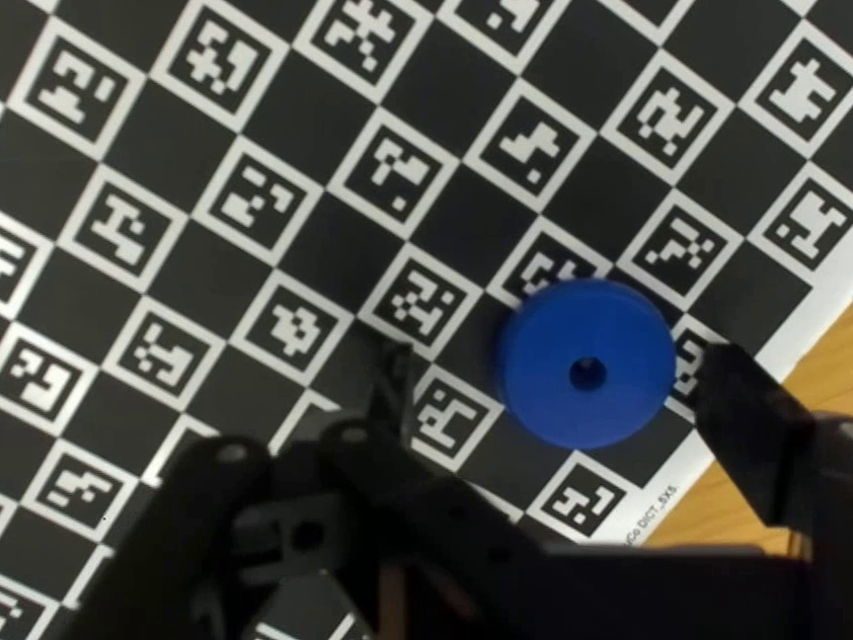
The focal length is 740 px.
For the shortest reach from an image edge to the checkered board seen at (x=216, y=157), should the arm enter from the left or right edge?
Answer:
left
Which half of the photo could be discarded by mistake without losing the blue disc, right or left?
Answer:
left
